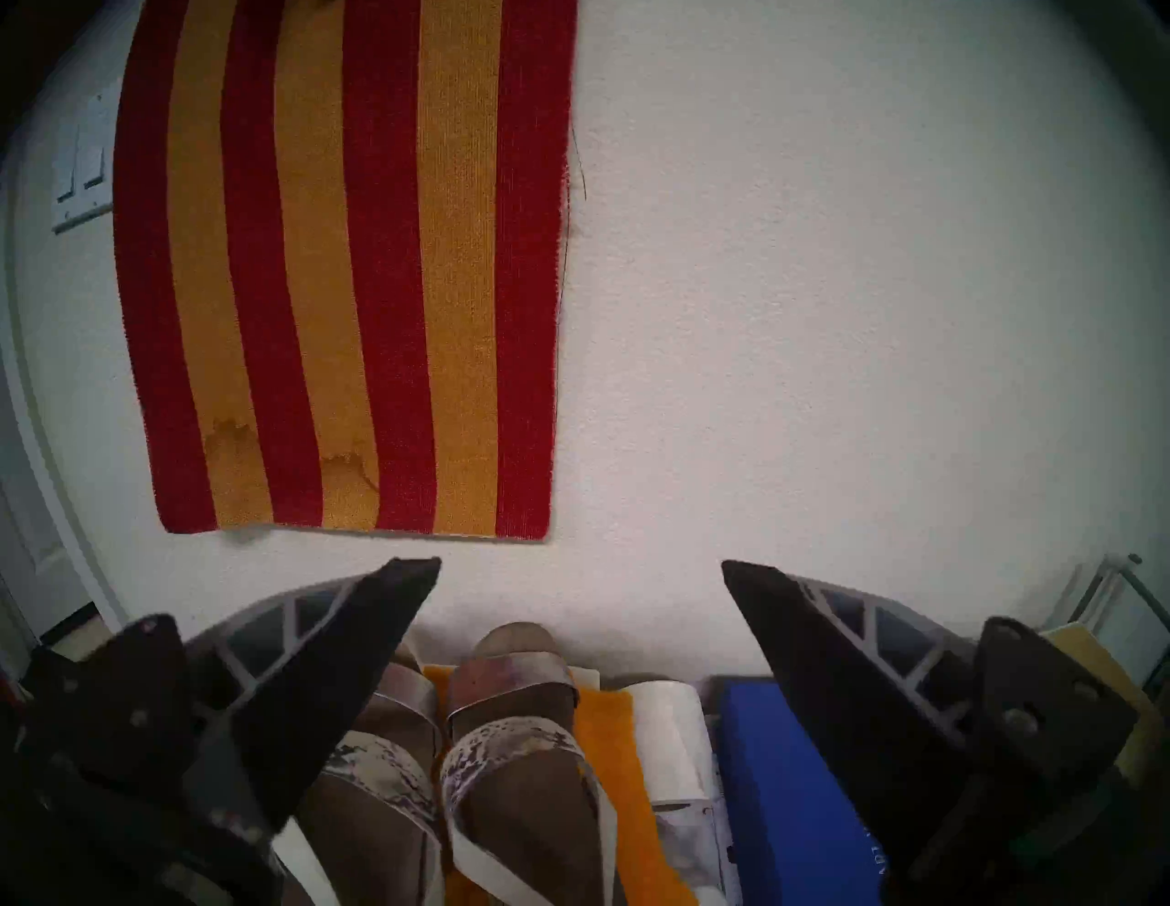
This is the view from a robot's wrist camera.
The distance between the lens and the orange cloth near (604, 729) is 31.6 cm.
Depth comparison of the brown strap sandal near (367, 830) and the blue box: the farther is the blue box.
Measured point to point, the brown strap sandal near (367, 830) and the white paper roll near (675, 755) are 26.7 cm apart.
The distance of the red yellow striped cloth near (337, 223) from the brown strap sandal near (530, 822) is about 36.6 cm.
